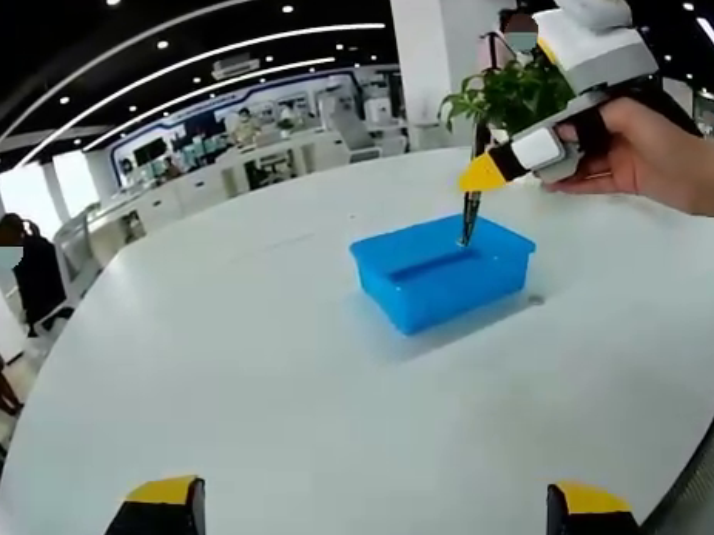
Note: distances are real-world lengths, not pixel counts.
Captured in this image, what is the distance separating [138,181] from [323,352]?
525.6 cm

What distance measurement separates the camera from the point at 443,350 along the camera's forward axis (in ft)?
0.87

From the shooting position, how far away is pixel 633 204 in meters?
0.53

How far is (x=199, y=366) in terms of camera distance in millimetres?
303

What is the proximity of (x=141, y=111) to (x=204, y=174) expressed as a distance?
11.744 ft

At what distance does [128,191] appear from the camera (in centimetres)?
404.8

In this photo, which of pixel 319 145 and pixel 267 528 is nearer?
pixel 267 528

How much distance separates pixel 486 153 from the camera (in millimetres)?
208

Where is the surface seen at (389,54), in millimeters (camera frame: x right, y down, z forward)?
(479, -3731, 4728)

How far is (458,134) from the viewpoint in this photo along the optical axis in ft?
8.66

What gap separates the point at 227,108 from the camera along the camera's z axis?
15.041 feet

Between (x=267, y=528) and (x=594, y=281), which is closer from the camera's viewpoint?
(x=267, y=528)

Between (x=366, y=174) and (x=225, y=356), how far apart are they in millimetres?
706

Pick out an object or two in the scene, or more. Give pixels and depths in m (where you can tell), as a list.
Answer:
- tweezers (469,218)
- container (441,273)
- potted plant (515,88): 0.562 m

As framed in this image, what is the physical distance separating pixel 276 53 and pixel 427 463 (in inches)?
224.54

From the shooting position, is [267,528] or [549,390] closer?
[267,528]

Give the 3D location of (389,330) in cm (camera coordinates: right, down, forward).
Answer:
(3.1, 6.0, 30.1)

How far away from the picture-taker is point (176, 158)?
14.225ft
